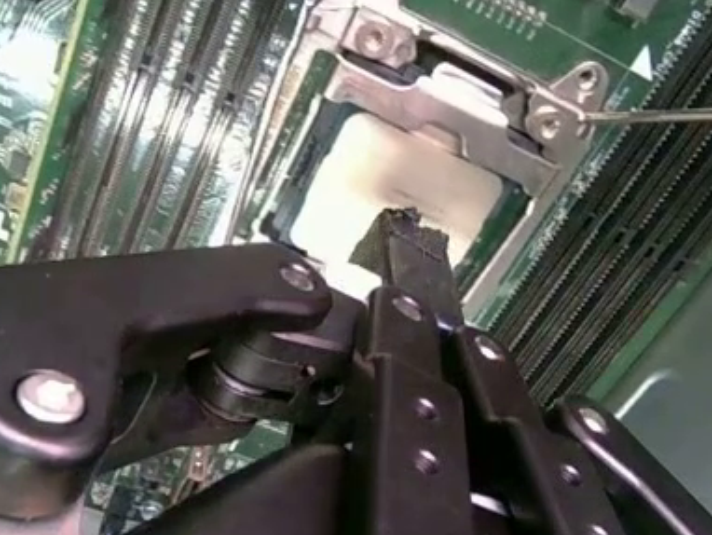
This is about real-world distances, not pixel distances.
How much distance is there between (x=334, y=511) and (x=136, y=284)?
3.9cm

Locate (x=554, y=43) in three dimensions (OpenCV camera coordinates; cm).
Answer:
(4.6, -5.1, 17.3)

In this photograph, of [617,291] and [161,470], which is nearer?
[617,291]

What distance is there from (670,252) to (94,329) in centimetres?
16.4

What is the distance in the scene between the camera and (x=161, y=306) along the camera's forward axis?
93 millimetres

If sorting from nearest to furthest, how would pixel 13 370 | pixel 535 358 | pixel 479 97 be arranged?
pixel 13 370
pixel 479 97
pixel 535 358

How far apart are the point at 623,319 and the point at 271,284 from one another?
0.437ft

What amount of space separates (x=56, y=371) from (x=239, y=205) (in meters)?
0.116

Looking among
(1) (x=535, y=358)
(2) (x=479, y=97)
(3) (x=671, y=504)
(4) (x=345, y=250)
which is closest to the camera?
(3) (x=671, y=504)

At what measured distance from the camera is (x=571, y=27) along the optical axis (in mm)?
172

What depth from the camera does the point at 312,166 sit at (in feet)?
0.590

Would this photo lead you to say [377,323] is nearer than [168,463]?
Yes

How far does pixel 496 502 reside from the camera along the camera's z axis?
9.8 cm

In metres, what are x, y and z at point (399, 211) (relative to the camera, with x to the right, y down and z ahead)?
(0.010, -0.013, 0.171)

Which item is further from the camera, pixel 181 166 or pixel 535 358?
pixel 535 358

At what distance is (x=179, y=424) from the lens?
106 millimetres

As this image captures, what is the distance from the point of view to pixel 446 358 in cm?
12.6

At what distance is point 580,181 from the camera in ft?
0.622

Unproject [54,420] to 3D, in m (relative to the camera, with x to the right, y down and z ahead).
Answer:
(-0.028, 0.014, 0.068)

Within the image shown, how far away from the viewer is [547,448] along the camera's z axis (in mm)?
100

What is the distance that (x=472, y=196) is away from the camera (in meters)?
0.183

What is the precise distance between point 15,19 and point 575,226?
0.144 m

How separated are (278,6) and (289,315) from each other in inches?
3.40
